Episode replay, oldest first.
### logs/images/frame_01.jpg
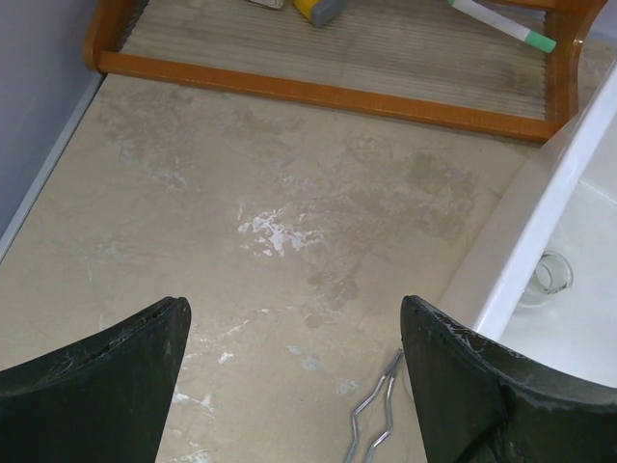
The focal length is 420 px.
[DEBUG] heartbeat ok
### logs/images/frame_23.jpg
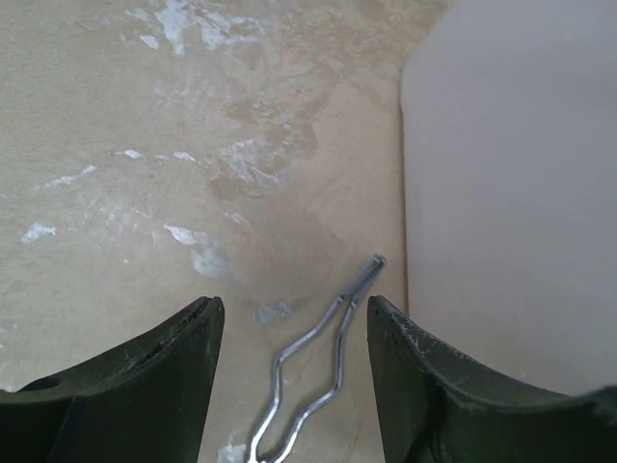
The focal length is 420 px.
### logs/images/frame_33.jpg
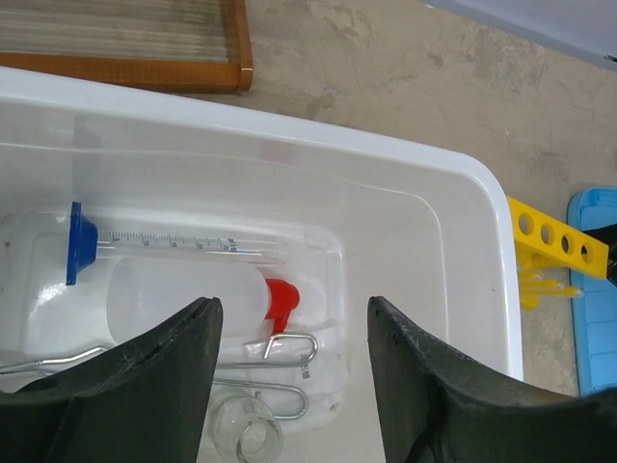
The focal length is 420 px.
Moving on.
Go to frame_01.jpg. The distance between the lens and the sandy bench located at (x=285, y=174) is 40.6cm.
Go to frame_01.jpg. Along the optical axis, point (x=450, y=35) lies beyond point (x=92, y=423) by 38.1cm.
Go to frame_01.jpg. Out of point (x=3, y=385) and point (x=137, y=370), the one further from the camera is point (x=137, y=370).
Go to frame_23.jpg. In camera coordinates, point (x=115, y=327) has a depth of 18.2cm.
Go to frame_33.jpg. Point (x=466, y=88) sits 51.2cm from the camera.
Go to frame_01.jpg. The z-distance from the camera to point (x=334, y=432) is 34.3cm.
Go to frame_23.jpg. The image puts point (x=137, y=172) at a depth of 18.7cm.
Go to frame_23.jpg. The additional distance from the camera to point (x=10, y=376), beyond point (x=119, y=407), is 10.3cm.
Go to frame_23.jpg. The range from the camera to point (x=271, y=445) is 19.4cm.
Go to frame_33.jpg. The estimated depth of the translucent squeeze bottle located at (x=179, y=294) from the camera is 28.9cm.
